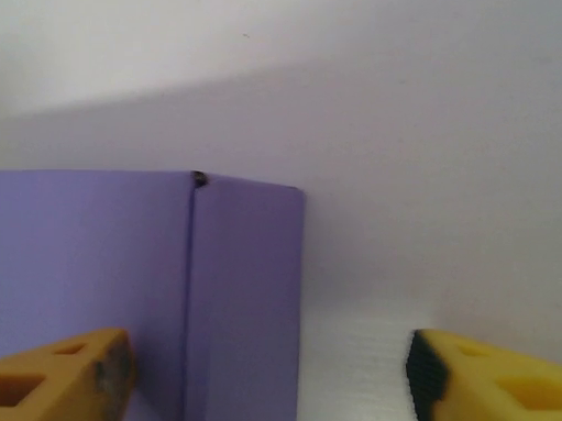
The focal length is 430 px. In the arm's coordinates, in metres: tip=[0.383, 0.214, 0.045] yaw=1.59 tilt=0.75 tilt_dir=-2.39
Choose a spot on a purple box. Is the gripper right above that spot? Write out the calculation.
Purple box: at (31, 258)
Where the gripper would land: (323, 329)
Error right in the image ≈ -0.068 m
Error up in the image ≈ 0.019 m
Image right, in the arm's axes = (cos(yaw), sin(yaw)) = (cos(1.59), sin(1.59)) = (-0.019, 1.000)
Image up, in the arm's axes = (-sin(yaw), cos(yaw)) = (-1.000, -0.019)
Move = error right × image right + error up × image up = -0.068 × (-0.019, 1.000) + 0.019 × (-1.000, -0.019) = (-0.018, -0.068) m
Goal = tip + move = (0.383, 0.214) + (-0.018, -0.068) = (0.365, 0.146) m
Length of the move = √((-0.018)² + (-0.068)²) = 0.070 m
Lined up (within 0.02 m)? 0.070 ≥ 0.02, so no
